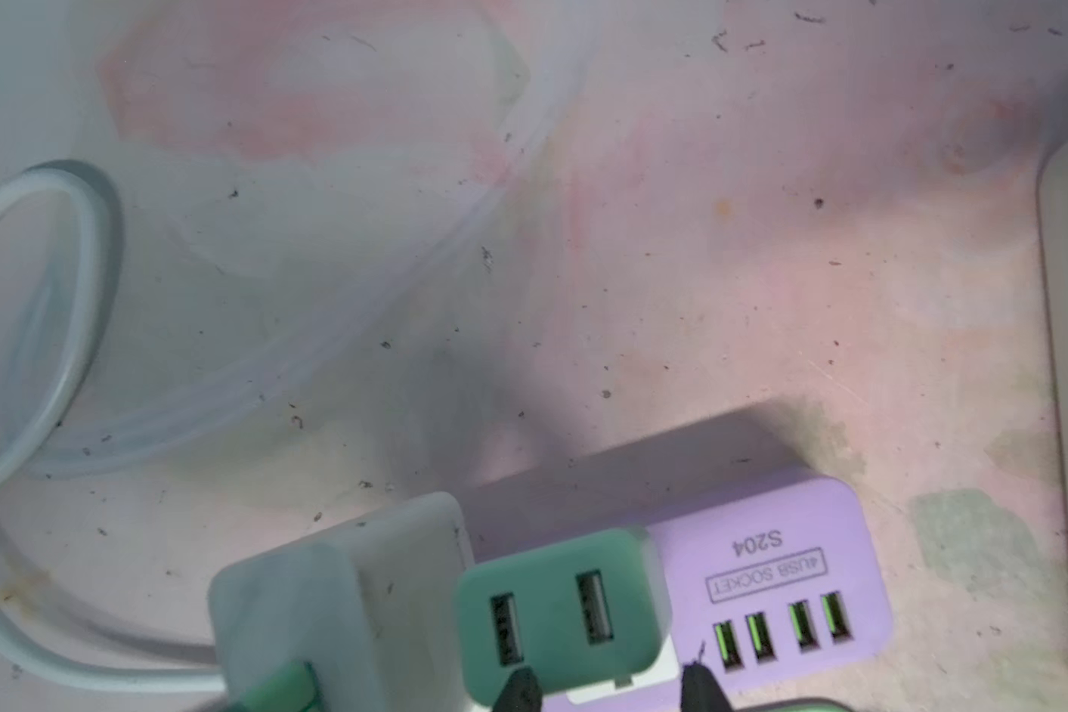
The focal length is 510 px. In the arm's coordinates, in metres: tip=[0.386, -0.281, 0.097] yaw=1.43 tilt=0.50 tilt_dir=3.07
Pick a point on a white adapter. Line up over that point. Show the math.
White adapter: pixel (348, 631)
Spot straight below the gripper: (612, 651)
Error right in the picture ≈ -0.049 m
Error up in the picture ≈ 0.007 m
Picture right, in the arm's axes = (cos(yaw), sin(yaw)) = (cos(1.43), sin(1.43)) = (0.140, 0.990)
Picture up, in the arm's axes = (-sin(yaw), cos(yaw)) = (-0.990, 0.140)
Move = error right × picture right + error up × picture up = -0.049 × (0.140, 0.990) + 0.007 × (-0.990, 0.140) = (-0.014, -0.048) m
Goal = tip + move = (0.386, -0.281) + (-0.014, -0.048) = (0.372, -0.329) m
Distance to move = √((-0.014)² + (-0.048)²) = 0.050 m
Lined up before moving (within 0.02 m)? 0.050 ≥ 0.02, so no
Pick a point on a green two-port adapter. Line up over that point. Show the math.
Green two-port adapter: pixel (560, 614)
Spot straight below the gripper: (612, 651)
Error right in the picture ≈ -0.011 m
Error up in the picture ≈ 0.007 m
Picture right, in the arm's axes = (cos(yaw), sin(yaw)) = (cos(1.43), sin(1.43)) = (0.140, 0.990)
Picture up, in the arm's axes = (-sin(yaw), cos(yaw)) = (-0.990, 0.140)
Move = error right × picture right + error up × picture up = -0.011 × (0.140, 0.990) + 0.007 × (-0.990, 0.140) = (-0.008, -0.010) m
Goal = tip + move = (0.386, -0.281) + (-0.008, -0.010) = (0.378, -0.291) m
Distance to move = √((-0.008)² + (-0.010)²) = 0.013 m
Lined up before moving (within 0.02 m)? 0.013 < 0.02, so yes
